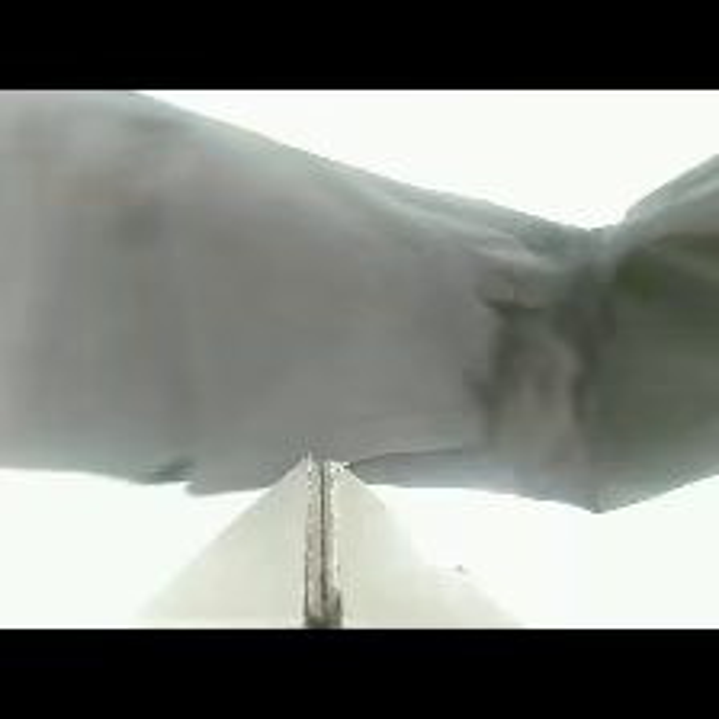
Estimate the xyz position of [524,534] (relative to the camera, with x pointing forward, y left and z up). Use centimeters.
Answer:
(47.4, -11.7, -10.0)

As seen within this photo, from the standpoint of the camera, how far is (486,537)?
455 millimetres

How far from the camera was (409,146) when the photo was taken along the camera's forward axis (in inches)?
15.58

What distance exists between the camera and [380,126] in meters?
0.385

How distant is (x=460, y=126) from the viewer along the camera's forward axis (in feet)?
1.358

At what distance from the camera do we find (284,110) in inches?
13.99

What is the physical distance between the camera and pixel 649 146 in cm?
48.6

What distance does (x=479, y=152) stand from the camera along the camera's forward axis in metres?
0.423

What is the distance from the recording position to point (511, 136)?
17.09 inches

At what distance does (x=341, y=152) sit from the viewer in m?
0.375

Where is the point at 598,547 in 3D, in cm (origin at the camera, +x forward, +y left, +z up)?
(51.2, -17.5, -11.7)

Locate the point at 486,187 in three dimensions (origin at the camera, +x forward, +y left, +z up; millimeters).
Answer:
(425, -83, 102)

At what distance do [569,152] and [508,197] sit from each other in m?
0.058
